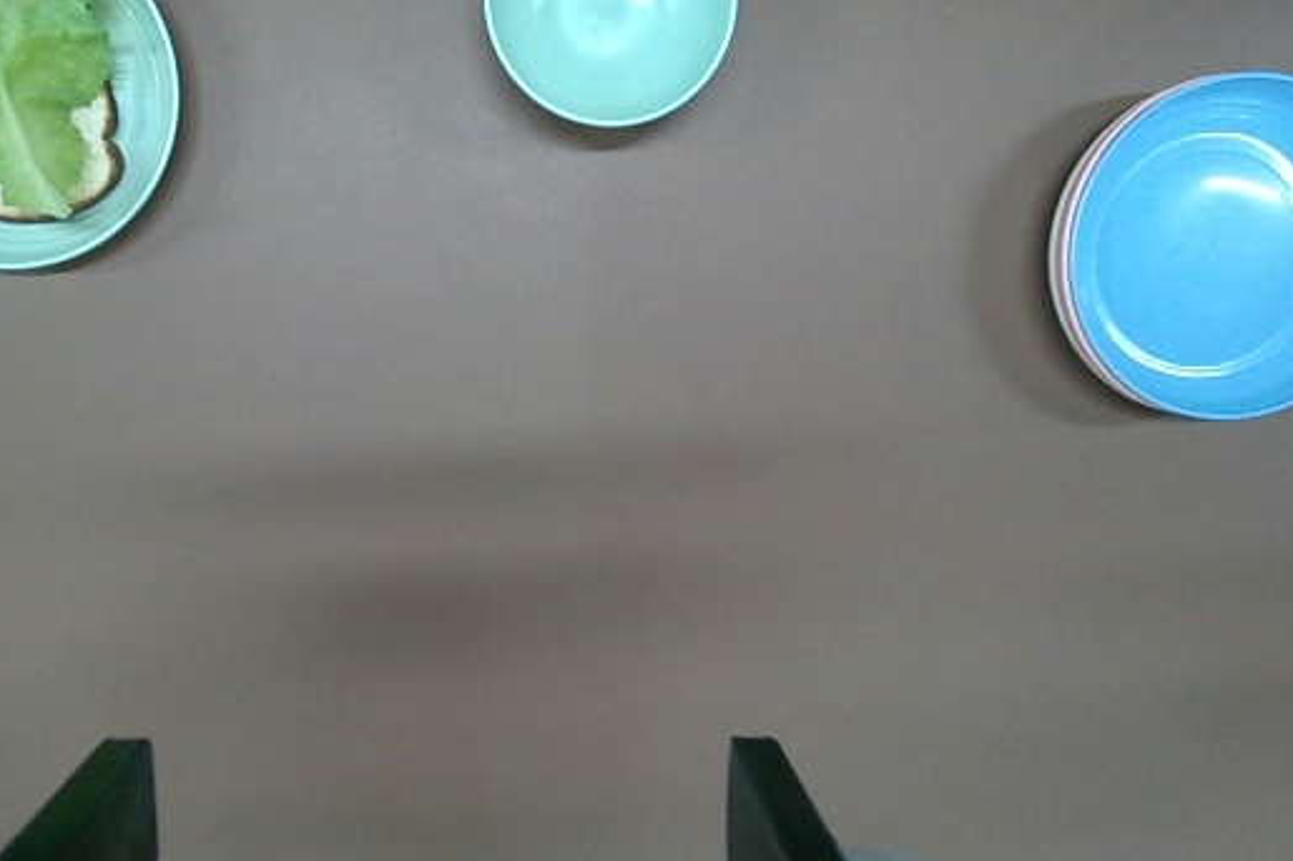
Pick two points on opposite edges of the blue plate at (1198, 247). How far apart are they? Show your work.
Actual span ≈ 19.0 cm
Edge pixels: (1173, 86), (1173, 412)
Span in the image = 412 − 86 = 326 px
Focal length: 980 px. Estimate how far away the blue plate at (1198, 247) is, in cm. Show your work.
Depth = focal length × actual span / span in the image = 980 × 19.0 / 326 = 57.1 cm
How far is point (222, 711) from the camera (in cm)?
61.3
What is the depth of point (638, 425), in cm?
59.5
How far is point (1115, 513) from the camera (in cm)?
61.1
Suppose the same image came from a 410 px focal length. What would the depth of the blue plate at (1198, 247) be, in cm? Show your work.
Depth = focal length × actual span / span in the image = 410 × 19.0 / 326 = 23.9 cm
